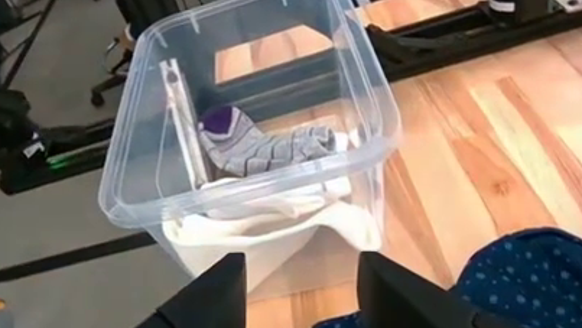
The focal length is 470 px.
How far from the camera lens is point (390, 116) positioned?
272 mm

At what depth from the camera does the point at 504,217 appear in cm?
37.4

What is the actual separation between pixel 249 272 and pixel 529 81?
337mm

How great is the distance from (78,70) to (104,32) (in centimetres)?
40.2

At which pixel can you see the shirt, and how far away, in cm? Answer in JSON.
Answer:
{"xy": [559, 299], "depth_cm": 29.8}

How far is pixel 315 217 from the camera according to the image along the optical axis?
31.0 centimetres

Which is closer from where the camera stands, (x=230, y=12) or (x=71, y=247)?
(x=230, y=12)

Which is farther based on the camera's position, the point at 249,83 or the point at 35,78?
the point at 35,78

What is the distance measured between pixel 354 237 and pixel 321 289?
0.064m

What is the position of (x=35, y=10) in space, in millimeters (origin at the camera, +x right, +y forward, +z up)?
(-1975, 3598, 1179)

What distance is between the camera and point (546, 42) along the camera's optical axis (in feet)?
1.680

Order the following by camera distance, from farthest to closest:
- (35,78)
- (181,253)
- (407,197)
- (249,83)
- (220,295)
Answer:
(35,78) > (249,83) > (407,197) > (181,253) > (220,295)

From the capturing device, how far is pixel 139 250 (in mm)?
1562

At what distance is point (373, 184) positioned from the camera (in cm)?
29.2

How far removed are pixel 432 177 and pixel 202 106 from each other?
244 mm

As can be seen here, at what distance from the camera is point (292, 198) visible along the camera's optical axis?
11.50 inches

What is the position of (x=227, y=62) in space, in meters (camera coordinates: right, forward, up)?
(-0.065, 0.484, 0.102)

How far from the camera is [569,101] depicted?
445 mm
